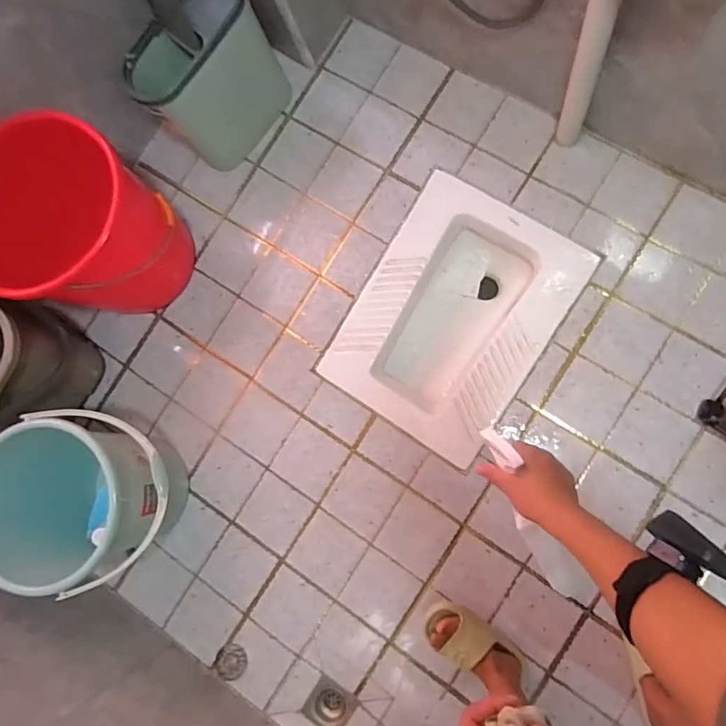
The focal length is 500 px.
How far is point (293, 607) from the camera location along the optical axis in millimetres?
1112

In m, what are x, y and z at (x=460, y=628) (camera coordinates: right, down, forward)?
(0.193, 0.519, 0.949)

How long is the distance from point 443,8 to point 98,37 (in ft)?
2.39

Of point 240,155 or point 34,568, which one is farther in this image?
point 240,155

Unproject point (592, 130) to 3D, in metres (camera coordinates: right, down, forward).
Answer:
(0.520, -0.523, 1.097)

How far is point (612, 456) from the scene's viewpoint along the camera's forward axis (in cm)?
101.6

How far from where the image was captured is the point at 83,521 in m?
1.11

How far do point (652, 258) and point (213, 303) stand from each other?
3.355ft

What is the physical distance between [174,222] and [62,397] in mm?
460

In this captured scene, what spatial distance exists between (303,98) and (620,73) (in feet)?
2.44

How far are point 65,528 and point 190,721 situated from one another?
462mm

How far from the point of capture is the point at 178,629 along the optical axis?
1.17 m

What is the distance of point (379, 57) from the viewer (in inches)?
49.53

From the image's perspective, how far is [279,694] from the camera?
1091mm

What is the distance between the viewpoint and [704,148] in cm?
96.5

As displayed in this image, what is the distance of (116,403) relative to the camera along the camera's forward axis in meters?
1.27

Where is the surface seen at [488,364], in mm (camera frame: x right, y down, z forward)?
(285, 4, 1101)

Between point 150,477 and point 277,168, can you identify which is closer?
point 150,477

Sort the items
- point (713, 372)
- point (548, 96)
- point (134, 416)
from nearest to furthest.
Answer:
point (713, 372), point (548, 96), point (134, 416)

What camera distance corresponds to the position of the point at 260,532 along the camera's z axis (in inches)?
45.20

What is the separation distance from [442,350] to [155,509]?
0.76 metres

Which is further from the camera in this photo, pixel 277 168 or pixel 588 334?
pixel 277 168

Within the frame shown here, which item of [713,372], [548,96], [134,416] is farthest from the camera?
[134,416]
